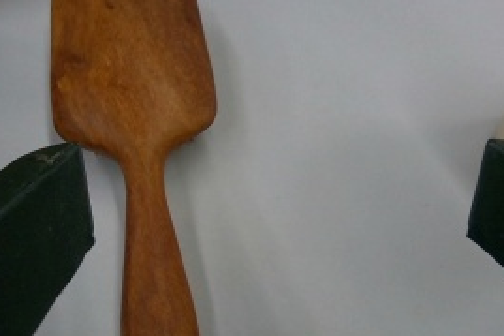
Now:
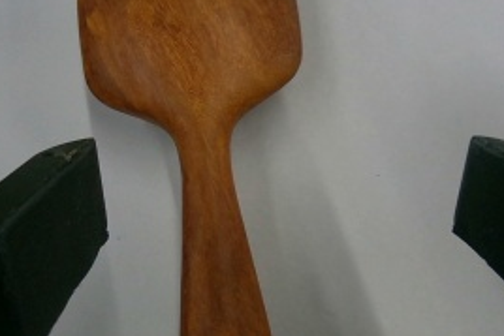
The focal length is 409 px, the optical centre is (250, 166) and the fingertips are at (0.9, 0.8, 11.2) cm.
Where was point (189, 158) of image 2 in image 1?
[132, 177]
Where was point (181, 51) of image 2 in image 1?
[128, 103]
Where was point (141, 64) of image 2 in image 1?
[98, 112]
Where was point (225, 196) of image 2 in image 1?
[159, 204]
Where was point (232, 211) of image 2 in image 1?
[164, 214]
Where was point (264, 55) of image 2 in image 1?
[188, 107]
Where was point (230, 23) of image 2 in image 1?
[164, 85]
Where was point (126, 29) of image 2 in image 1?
[88, 88]
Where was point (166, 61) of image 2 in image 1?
[117, 109]
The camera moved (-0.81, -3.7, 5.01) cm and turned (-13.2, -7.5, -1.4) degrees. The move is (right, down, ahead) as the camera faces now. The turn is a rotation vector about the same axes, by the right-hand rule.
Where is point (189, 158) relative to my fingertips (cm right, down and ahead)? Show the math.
Same point in image 1: (132, 177)
Lens distortion: small
With the camera's turn undone = (132, 177) rotated by (13.2, 7.5, 1.4) degrees = (187, 80)
Shift in y = 80 - 158 = -78 px
Pixels from centre = 80 - 166 = -86 px
Depth = (focal length * move down - pixels from centre * move ahead) / shift = (409 * (-3.7) - (-86) * 5.01) / (-78) = (-1513.3 - (-430.86)) / (-78) = -1082.44 / (-78) = 13.9 cm
Right of the camera = (x - centre x) * depth / focal length = (189 - 250) * 13.9 / 409 = -2.1 cm
Down from the camera = (y - centre y) * depth / focal length = (158 - 166) * 13.9 / 409 = -0.3 cm
From the fingertips = (right, down, depth) - fingertips = (-2.1, -0.3, 13.9) - (0.9, 0.8, 11.2) = (-3.0, -1.1, 2.7) cm
Between the fingers? no
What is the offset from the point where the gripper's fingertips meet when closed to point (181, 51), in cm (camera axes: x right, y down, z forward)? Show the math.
Same point in image 1: (128, 103)
Lens distortion: small
With the camera's turn undone = (128, 103) rotated by (13.2, 7.5, 1.4) degrees = (181, 2)
Shift in y = 2 - 51 = -49 px
Pixels from centre = 2 - 166 = -164 px
Depth = (focal length * move down - pixels from centre * move ahead) / shift = (409 * (-3.7) - (-164) * 5.01) / (-49) = (-1513.3 - (-821.64)) / (-49) = -691.66 / (-49) = 14.1 cm
Right of the camera = (x - centre x) * depth / focal length = (181 - 250) * 14.1 / 409 = -2.4 cm
Down from the camera = (y - centre y) * depth / focal length = (51 - 166) * 14.1 / 409 = -4.0 cm
From the fingertips = (right, down, depth) - fingertips = (-2.4, -4.0, 14.1) - (0.9, 0.8, 11.2) = (-3.3, -4.8, 2.9) cm
Between the fingers? no
